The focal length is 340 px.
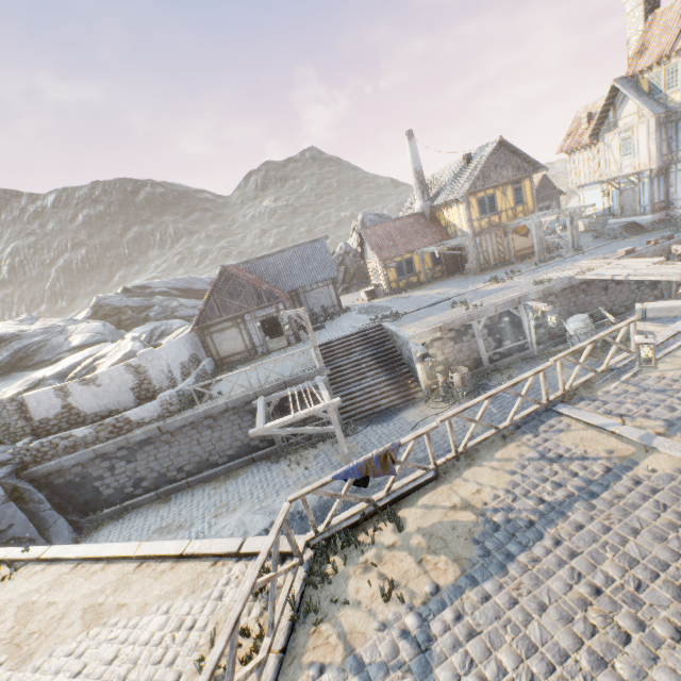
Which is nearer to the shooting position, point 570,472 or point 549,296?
point 570,472

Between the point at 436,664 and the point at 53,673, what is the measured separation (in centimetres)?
646

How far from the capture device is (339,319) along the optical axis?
2533 centimetres

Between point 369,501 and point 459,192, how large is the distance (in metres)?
24.3

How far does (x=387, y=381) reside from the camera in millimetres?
18500

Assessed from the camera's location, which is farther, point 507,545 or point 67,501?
point 67,501

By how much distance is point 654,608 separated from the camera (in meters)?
4.31

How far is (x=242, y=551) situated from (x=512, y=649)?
4.95 meters

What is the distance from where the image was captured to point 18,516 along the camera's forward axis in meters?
13.4

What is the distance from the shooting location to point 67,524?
47.1 feet

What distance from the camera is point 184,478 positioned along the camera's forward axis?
52.7ft

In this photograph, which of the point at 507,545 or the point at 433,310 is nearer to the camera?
the point at 507,545

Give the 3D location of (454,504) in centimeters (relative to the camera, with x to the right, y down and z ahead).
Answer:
(224, 323, 668)

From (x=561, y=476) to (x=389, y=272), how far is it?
915 inches

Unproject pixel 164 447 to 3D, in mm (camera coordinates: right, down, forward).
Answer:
(-8202, 4981, 15859)

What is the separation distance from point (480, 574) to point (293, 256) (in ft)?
81.5

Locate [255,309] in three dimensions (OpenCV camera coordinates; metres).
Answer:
(-5.21, -1.93, 20.95)

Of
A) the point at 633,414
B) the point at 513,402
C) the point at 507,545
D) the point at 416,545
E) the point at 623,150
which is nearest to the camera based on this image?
the point at 507,545

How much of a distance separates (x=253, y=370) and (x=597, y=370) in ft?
51.3

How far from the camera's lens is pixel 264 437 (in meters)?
16.5

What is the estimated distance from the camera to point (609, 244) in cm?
2319

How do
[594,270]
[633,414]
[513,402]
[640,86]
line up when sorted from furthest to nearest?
[640,86], [594,270], [513,402], [633,414]

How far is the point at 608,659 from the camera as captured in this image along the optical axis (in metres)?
3.99
